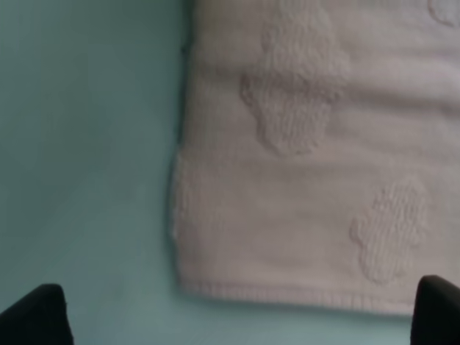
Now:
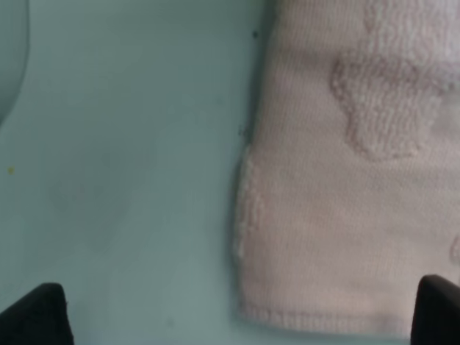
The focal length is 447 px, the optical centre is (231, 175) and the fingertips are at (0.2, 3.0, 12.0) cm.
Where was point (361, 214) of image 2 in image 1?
[273, 200]
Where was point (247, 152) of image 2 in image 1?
[177, 149]
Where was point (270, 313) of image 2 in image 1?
[200, 284]
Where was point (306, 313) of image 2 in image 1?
[231, 284]
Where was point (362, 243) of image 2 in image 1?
[276, 224]
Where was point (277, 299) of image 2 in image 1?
[206, 272]
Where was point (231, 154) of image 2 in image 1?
[165, 149]
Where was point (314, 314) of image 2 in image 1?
[237, 285]
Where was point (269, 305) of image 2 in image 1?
[200, 278]
